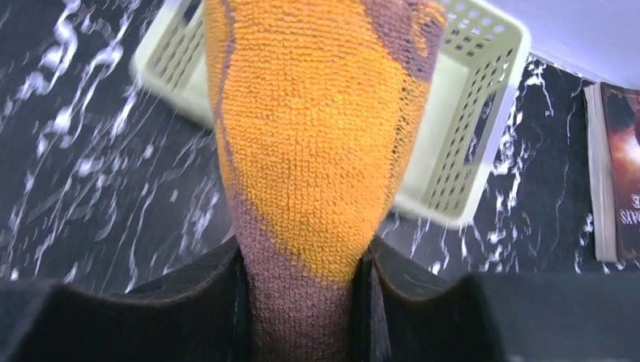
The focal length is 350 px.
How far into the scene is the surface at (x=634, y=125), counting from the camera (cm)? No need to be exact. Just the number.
41
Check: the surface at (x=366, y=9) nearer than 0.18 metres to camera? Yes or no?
yes
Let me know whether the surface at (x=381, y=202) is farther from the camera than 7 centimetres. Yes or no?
yes
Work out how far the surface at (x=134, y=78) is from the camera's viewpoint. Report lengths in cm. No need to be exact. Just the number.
34
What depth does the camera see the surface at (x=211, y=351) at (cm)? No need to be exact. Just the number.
8
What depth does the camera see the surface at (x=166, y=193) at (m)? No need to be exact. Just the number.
0.33
